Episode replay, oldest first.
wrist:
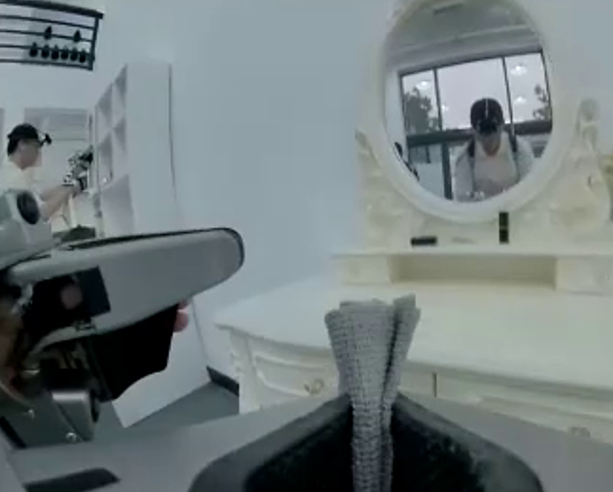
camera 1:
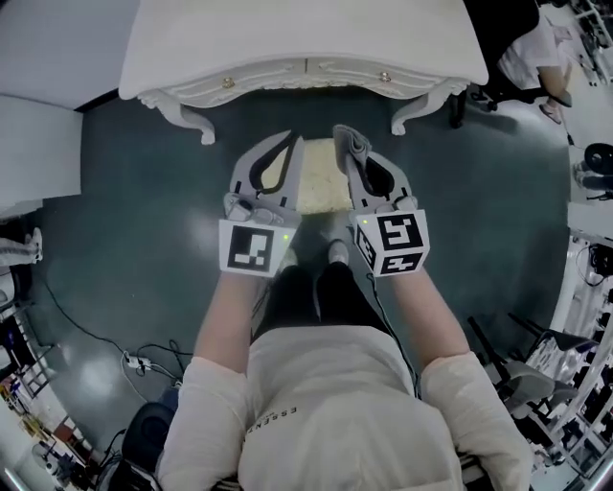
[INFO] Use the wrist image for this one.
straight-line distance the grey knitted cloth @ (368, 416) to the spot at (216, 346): 63.8 in
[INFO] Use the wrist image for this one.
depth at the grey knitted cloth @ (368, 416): 3.5 in
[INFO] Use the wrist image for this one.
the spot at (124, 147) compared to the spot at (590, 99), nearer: the spot at (590, 99)
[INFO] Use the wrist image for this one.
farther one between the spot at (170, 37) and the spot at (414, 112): the spot at (170, 37)
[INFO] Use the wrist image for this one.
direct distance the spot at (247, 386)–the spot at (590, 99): 40.3 in
